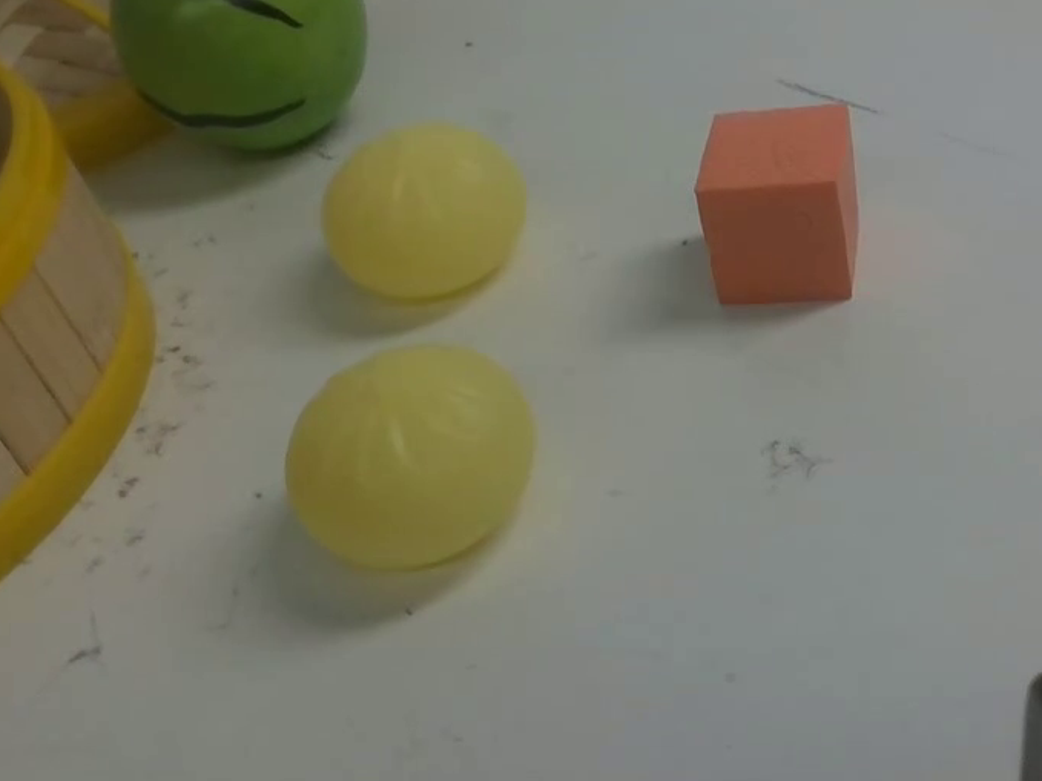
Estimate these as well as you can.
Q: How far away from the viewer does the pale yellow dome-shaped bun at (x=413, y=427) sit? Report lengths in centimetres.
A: Close to 29.0 centimeters.
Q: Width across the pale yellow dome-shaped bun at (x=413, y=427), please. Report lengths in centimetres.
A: 5.4 centimeters or so.
